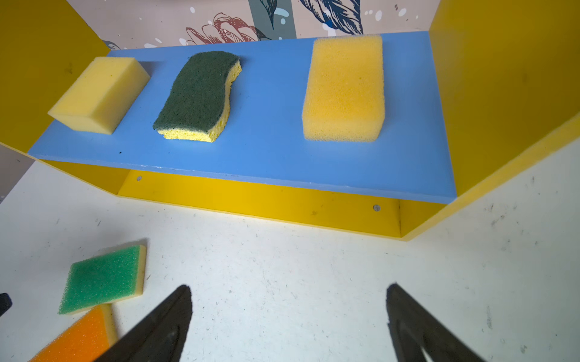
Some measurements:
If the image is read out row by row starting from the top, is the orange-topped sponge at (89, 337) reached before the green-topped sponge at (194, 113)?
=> no
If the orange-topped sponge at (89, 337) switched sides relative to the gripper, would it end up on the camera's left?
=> no
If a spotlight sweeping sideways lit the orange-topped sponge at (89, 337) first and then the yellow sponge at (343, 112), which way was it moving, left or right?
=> right
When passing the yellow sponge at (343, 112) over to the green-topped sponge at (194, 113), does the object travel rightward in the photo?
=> no
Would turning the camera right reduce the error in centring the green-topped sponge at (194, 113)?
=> no
